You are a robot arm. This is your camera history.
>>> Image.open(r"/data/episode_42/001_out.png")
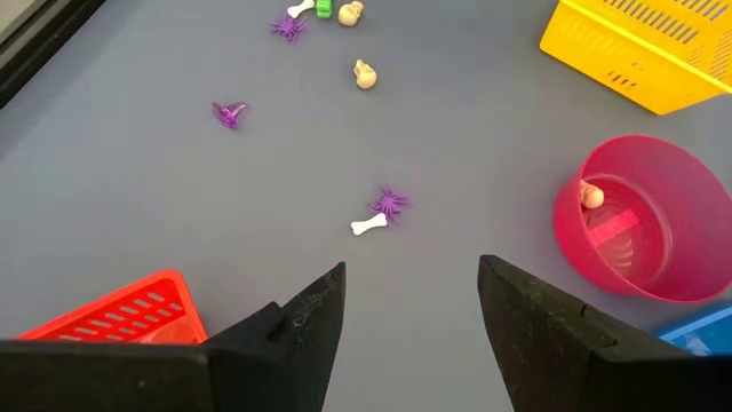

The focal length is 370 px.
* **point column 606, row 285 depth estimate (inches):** 10.0
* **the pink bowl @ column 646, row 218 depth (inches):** 11.5
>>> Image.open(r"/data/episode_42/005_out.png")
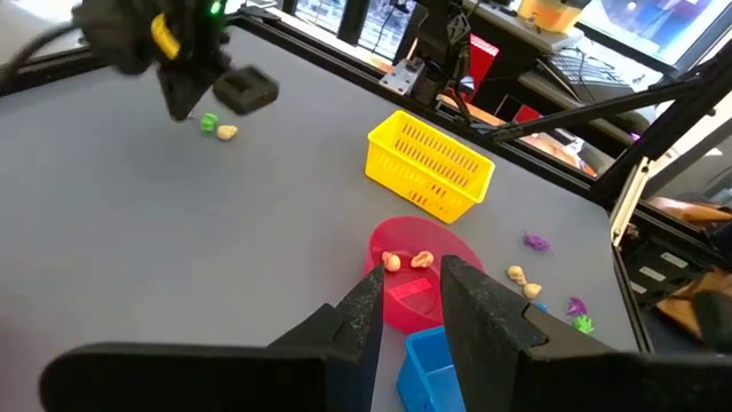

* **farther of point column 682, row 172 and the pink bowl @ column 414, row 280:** point column 682, row 172
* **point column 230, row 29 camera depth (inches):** 25.4
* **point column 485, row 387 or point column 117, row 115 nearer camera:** point column 485, row 387
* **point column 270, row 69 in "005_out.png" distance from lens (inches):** 23.3
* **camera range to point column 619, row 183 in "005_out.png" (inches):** 24.8
